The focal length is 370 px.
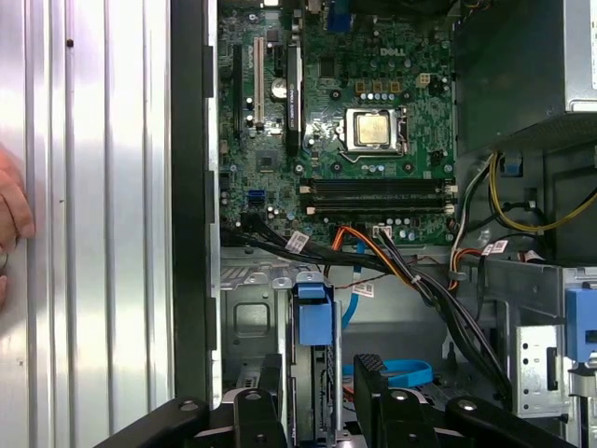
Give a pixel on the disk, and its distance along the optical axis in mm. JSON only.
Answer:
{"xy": [315, 322], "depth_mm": 239}

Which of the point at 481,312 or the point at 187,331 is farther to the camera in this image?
the point at 481,312

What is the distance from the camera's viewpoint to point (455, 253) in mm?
376

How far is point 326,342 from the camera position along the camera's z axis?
0.240 metres

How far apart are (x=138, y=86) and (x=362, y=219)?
27.5cm

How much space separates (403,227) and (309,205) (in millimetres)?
102

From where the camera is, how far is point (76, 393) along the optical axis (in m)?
0.382

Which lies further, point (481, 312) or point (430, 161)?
point (430, 161)

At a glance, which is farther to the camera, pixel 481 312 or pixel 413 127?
pixel 413 127

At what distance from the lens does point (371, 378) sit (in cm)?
13.0

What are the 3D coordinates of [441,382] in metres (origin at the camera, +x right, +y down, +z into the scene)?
(0.158, 0.167, 0.400)

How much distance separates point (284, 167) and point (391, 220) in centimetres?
12.1

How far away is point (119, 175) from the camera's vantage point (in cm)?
38.8

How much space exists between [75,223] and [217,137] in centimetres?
24.7

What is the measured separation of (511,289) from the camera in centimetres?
29.8

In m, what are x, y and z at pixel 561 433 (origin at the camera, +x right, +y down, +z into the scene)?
(0.181, 0.140, 0.250)

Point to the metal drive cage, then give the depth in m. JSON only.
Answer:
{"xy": [248, 317], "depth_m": 0.391}

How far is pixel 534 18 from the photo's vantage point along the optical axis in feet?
0.914

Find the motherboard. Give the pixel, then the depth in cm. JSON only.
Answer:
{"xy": [337, 112], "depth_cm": 38.3}

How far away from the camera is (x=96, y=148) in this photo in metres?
0.387

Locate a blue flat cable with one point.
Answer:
(392, 373)
